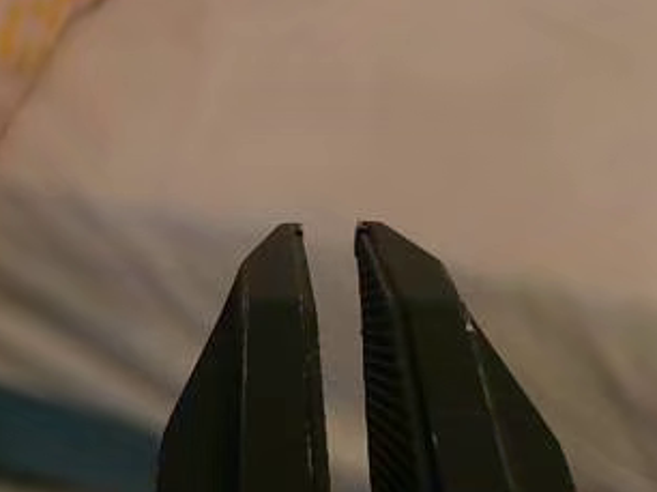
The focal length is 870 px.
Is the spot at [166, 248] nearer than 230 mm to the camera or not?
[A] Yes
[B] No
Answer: [B]
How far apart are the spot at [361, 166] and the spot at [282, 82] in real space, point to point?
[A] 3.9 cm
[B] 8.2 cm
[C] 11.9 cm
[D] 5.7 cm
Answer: [B]
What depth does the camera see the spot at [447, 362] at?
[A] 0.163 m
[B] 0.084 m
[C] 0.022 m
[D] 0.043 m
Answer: [B]
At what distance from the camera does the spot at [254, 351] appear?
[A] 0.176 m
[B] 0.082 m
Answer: [B]
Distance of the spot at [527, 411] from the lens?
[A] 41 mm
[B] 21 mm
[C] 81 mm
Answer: [C]
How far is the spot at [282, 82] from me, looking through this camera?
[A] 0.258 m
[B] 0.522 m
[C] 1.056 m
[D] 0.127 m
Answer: [B]
